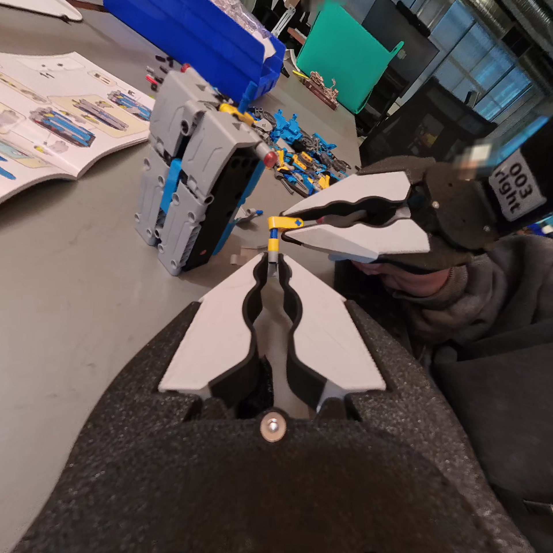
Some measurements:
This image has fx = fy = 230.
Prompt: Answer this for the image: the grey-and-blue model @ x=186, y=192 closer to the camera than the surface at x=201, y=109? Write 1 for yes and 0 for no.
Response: 0

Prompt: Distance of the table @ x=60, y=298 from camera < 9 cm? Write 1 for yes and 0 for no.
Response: 0

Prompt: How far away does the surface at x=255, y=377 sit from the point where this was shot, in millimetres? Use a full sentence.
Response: The surface at x=255, y=377 sits 75 mm from the camera.

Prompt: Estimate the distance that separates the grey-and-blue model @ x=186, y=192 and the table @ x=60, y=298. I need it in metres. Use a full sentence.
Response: The straight-line distance between the grey-and-blue model @ x=186, y=192 and the table @ x=60, y=298 is 0.10 m.

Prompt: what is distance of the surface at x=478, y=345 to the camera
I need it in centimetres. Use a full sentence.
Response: The surface at x=478, y=345 sits 27 cm from the camera.

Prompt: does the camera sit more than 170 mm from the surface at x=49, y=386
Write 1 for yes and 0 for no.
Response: 0

